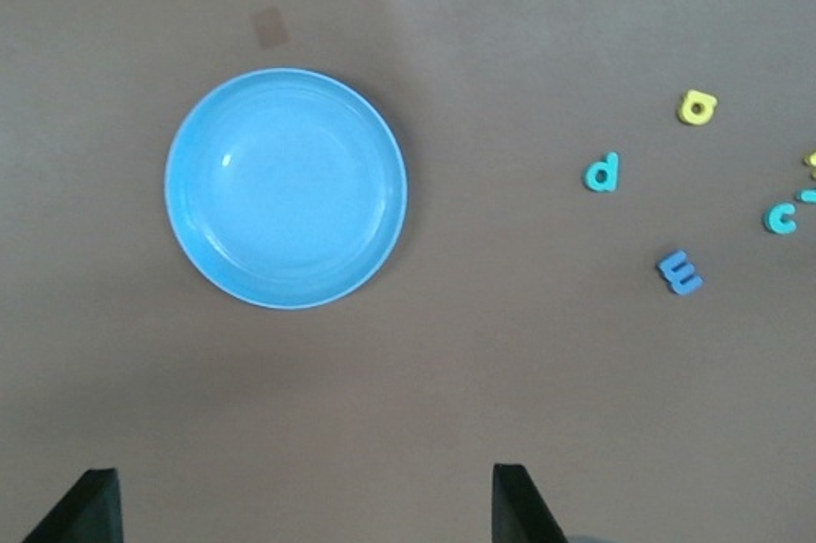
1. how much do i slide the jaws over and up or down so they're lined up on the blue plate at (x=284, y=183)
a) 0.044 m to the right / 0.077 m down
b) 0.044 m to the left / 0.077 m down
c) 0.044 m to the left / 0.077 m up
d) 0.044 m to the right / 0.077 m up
c
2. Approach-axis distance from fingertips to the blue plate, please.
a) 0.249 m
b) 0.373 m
b
